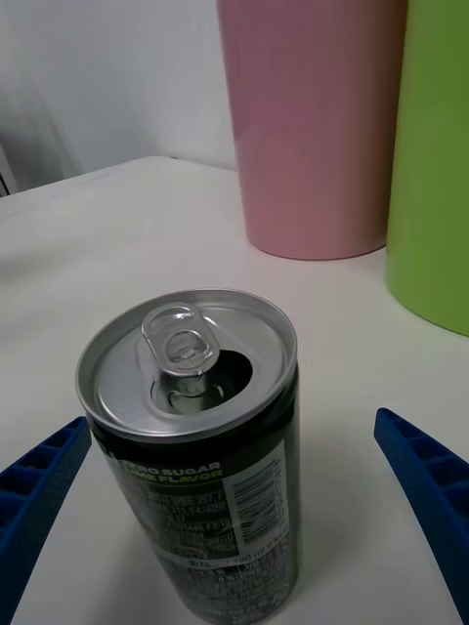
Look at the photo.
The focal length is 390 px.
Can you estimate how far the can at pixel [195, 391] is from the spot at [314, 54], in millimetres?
253 mm
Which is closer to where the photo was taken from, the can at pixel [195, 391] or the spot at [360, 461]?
the can at pixel [195, 391]
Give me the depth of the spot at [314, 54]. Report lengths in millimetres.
244 mm
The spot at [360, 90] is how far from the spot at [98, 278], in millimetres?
263 mm
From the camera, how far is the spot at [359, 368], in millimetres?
222 mm
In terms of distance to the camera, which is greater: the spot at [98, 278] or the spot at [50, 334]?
the spot at [98, 278]
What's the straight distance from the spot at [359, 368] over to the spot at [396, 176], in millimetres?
125 mm
